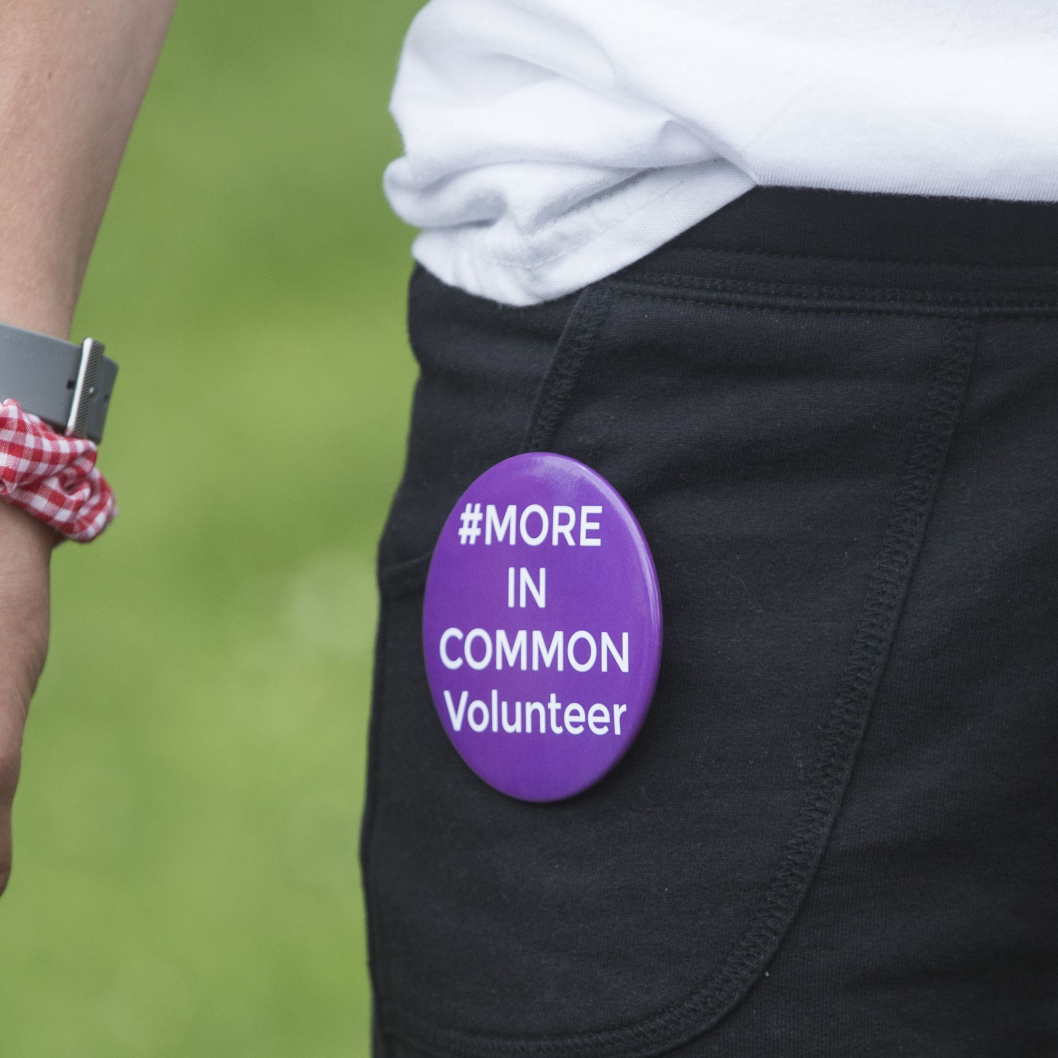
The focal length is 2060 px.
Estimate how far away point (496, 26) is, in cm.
45.8
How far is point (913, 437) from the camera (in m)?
0.432
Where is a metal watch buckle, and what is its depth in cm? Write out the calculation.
Location: (84, 387)
Edges: (74, 436), (93, 337)
Apparent size = √((93 - 74)² + (436 - 337)²) = 101 px
True size ≈ 2.3 cm
Depth = focal length × true size / apparent size = 2060 × 2.3 / 101 = 46.9 cm
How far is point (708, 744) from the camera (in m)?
0.437
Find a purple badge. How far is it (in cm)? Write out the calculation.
Location: (543, 626)
Edges: (539, 452), (543, 798)
Apparent size = √((543 - 539)² + (798 - 452)²) = 346 px
True size ≈ 7.6 cm
Depth = focal length × true size / apparent size = 2060 × 7.6 / 346 = 45.2 cm
